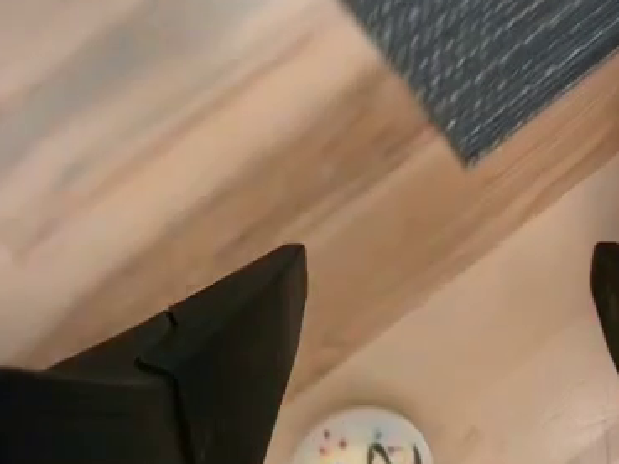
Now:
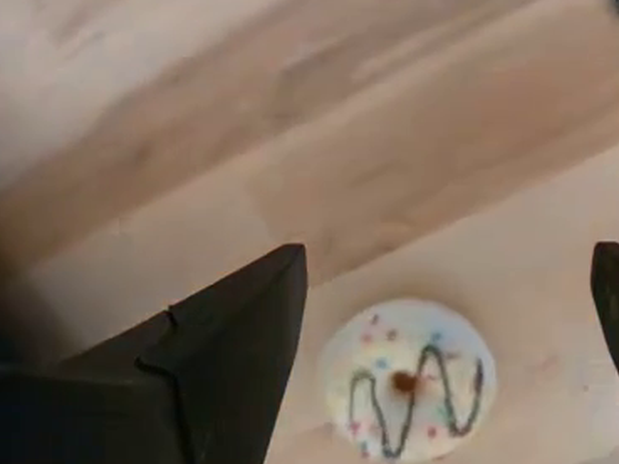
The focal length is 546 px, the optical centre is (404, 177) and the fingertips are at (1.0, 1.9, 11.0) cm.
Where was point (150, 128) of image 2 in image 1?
[119, 308]
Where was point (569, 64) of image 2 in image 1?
[438, 204]
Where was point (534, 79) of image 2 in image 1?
[414, 219]
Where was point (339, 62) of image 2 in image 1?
[257, 237]
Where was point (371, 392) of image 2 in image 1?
out of view
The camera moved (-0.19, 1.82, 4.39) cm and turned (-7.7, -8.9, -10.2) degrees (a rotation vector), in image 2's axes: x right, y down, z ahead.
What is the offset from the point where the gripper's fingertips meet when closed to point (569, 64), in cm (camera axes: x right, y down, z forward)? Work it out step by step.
Match in image 1: (438, 204)
Lens distortion: small
Corrected for the turn = (438, 204) rotated by (7.7, 8.9, 10.2) degrees = (526, 144)
Parallax in y = 144 - 64 = 80 px
Pixels from centre = 144 - 177 = -33 px
Depth = (focal length * move down - pixels from centre * move ahead) / parallax = (546 * 1.82 - (-33) * 4.39) / 80 = (993.72 - (-144.87)) / 80 = 1138.59 / 80 = 14.2 cm
Right of the camera = (x - centre x) * depth / focal length = (569 - 404) * 14.2 / 546 = 4.3 cm
Down from the camera = (y - centre y) * depth / focal length = (64 - 177) * 14.2 / 546 = -2.9 cm
From the fingertips = (right, down, depth) - fingertips = (4.3, -2.9, 14.2) - (1.0, 1.9, 11.0) = (3.3, -4.8, 3.2) cm
Between the fingers? no
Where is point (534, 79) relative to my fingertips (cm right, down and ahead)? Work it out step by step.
Match in image 1: (414, 219)
Lens distortion: small
Corrected for the turn = (414, 219) rotated by (7.7, 8.9, 10.2) degrees = (498, 155)
Parallax in y = 155 - 79 = 76 px
Pixels from centre = 155 - 177 = -22 px
Depth = (focal length * move down - pixels from centre * move ahead) / parallax = (546 * 1.82 - (-22) * 4.39) / 76 = (993.72 - (-96.58)) / 76 = 1090.3 / 76 = 14.3 cm
Right of the camera = (x - centre x) * depth / focal length = (534 - 404) * 14.3 / 546 = 3.4 cm
Down from the camera = (y - centre y) * depth / focal length = (79 - 177) * 14.3 / 546 = -2.6 cm
From the fingertips = (right, down, depth) - fingertips = (3.4, -2.6, 14.3) - (1.0, 1.9, 11.0) = (2.4, -4.5, 3.3) cm
Between the fingers? no
